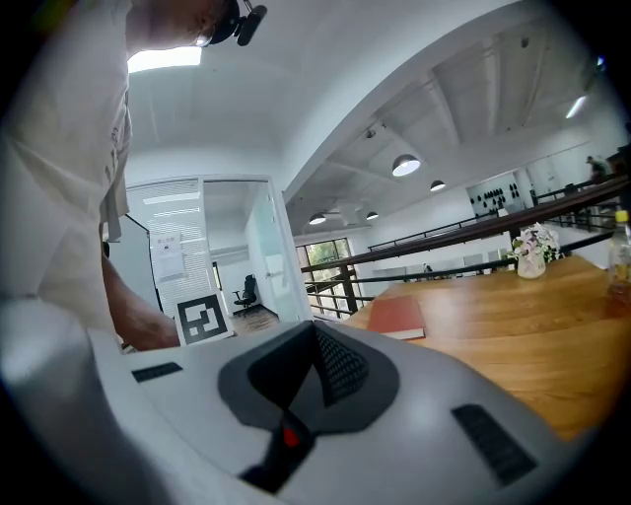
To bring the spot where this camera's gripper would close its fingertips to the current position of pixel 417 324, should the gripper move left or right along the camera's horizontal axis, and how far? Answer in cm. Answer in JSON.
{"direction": "right", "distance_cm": 29.2}

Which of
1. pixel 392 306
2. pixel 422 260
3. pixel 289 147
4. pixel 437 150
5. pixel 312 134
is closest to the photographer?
pixel 392 306

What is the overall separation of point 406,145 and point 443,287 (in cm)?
462.2

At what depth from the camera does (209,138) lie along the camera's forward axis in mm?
1598

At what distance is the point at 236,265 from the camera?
14.093 feet

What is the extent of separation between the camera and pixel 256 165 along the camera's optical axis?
1.937 metres

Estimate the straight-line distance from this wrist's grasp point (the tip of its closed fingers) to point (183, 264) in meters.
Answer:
1.790

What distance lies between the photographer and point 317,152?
56.01 inches

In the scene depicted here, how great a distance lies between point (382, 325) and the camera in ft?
1.350

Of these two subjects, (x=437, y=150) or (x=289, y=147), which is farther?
(x=437, y=150)

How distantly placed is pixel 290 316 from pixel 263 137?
2.928 metres

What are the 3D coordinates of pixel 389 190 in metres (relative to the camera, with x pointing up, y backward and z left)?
(2.583, -5.894, -3.221)

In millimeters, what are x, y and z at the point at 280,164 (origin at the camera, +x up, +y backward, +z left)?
(1357, -2138, 571)

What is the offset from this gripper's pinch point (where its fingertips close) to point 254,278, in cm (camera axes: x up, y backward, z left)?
(-83.8, -422.2, 188.5)

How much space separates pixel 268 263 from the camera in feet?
8.010

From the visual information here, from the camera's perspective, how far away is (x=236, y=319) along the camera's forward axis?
3544 mm

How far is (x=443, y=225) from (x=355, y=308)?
5.873 meters

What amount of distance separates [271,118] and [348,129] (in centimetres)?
199.7

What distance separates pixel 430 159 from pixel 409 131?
193.3cm

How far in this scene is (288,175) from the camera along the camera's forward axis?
1944 mm

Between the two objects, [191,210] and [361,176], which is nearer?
[191,210]

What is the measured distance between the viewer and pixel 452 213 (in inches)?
173.68

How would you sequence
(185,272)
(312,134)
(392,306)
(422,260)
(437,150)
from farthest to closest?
(422,260) → (437,150) → (312,134) → (185,272) → (392,306)

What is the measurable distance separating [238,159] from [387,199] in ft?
20.397

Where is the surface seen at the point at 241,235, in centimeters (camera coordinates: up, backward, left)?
(44.6, -429.5, 233.0)

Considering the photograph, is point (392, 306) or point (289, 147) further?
point (289, 147)

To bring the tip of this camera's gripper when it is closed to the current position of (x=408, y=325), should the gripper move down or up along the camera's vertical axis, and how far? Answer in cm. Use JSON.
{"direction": "down", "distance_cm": 16.6}
